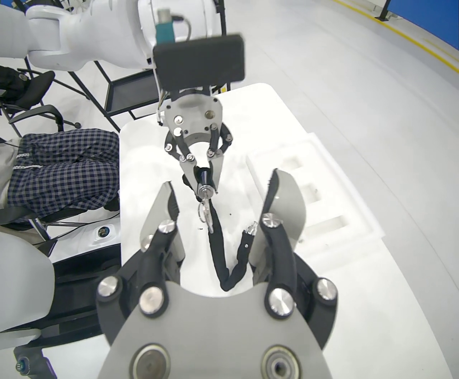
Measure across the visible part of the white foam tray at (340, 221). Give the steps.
Actual size ≈ 28.9 cm
Edges: (279, 148), (345, 249)
Size in pixels = sqrt((345 - 279)^2 + (249 - 148)^2) = 121 px
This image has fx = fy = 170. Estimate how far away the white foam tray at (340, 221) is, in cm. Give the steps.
Distance from the camera = focal length * actual size / size in pixels = 170 * 28.9 / 121 = 40.6 cm
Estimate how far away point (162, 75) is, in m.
0.120
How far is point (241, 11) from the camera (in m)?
2.638
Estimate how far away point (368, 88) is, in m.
1.480
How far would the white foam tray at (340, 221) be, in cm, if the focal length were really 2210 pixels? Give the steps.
Distance from the camera = focal length * actual size / size in pixels = 2210 * 28.9 / 121 = 527.8 cm
